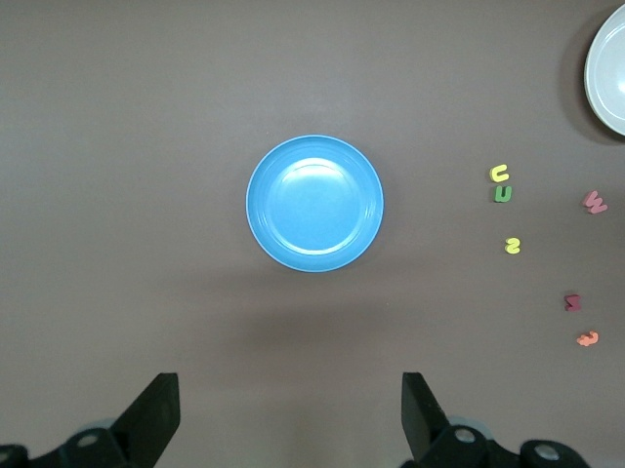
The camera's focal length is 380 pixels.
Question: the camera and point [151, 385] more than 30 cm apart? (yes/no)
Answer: No.

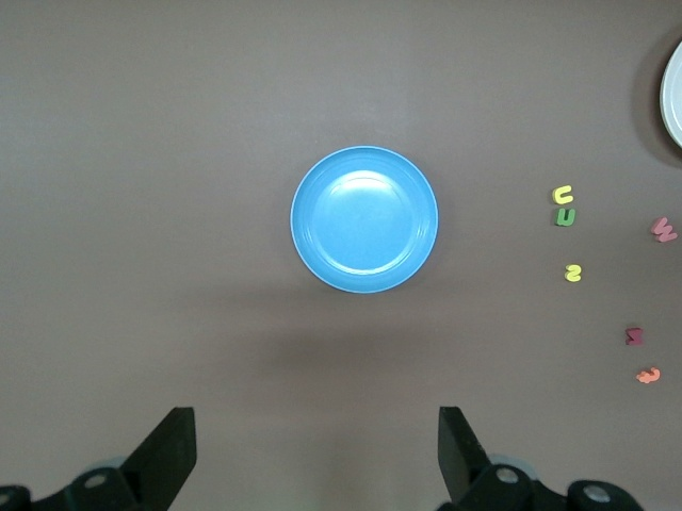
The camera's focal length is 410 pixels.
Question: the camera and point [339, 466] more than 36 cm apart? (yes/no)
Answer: Yes.

